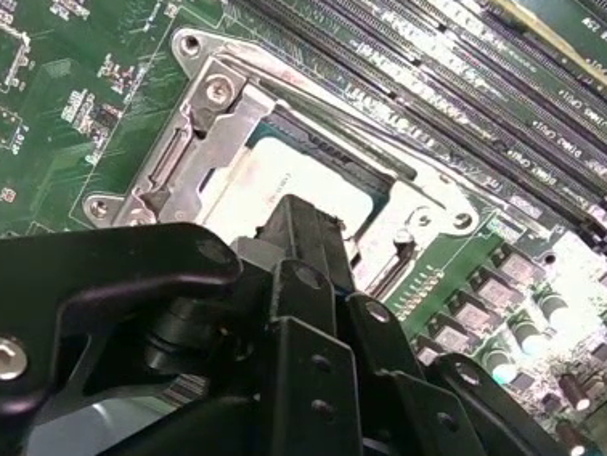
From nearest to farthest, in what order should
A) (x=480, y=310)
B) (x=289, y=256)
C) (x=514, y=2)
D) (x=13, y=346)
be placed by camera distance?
1. (x=13, y=346)
2. (x=289, y=256)
3. (x=514, y=2)
4. (x=480, y=310)

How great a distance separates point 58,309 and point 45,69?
11.6cm

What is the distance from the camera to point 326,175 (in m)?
0.182

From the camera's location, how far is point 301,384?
0.084m

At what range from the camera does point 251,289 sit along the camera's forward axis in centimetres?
11.7

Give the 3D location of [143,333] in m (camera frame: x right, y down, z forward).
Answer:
(-0.027, 0.018, 0.103)

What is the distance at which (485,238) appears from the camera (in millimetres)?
202

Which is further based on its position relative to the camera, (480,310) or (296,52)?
(480,310)

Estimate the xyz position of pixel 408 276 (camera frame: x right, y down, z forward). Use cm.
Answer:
(3.4, 1.6, 20.7)

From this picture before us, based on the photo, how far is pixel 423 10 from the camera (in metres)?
0.170

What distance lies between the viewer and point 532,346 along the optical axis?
211mm

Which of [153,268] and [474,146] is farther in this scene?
[474,146]

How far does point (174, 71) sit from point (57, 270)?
103 mm

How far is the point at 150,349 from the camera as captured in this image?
104 mm

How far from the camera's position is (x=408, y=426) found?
0.298 feet

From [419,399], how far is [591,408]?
0.548 feet

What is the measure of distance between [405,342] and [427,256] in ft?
0.284

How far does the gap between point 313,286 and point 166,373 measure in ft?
0.106

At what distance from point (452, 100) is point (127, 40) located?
0.090 meters

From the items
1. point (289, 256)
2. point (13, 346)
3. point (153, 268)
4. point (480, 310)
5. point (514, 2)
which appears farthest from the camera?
point (480, 310)

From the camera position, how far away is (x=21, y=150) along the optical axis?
0.183m

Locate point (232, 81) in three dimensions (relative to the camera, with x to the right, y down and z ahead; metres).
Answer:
(-0.019, -0.039, 0.172)

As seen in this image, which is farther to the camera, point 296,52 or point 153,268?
point 296,52
